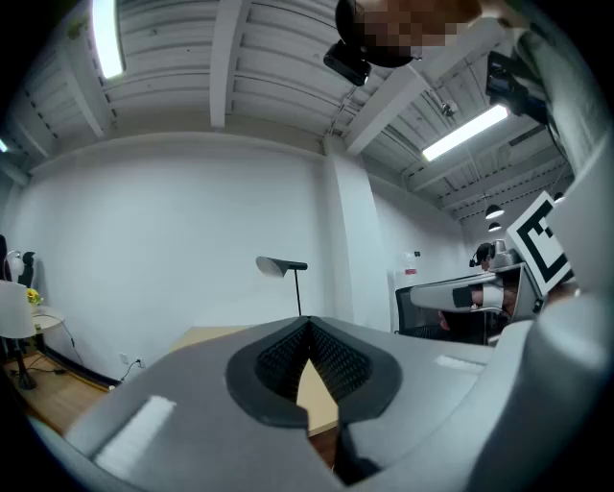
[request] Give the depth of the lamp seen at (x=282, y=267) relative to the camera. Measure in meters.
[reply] 0.66 m.
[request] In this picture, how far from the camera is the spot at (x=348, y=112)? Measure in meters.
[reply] It's roughly 1.38 m from the lens.
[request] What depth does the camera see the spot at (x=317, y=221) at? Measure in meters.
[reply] 1.51 m from the camera.
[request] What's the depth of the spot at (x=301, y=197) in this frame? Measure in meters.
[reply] It's roughly 1.50 m from the lens.
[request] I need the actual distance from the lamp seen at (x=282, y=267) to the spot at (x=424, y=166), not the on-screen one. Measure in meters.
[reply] I get 2.89 m.
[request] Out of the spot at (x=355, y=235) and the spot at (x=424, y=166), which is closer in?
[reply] The spot at (x=355, y=235), it seems.
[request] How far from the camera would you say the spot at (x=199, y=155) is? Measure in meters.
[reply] Roughly 1.19 m.
